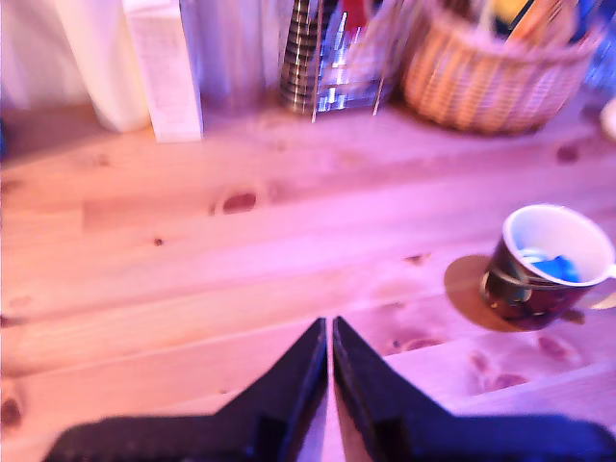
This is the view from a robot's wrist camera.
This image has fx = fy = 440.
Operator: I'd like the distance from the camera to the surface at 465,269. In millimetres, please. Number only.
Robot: 422
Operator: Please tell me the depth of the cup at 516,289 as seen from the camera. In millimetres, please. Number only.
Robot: 348
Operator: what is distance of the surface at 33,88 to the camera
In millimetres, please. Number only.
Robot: 532
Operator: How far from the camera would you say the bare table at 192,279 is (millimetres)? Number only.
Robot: 398
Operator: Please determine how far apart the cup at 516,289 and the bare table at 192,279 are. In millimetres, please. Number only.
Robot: 274
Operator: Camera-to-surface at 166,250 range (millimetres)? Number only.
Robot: 418
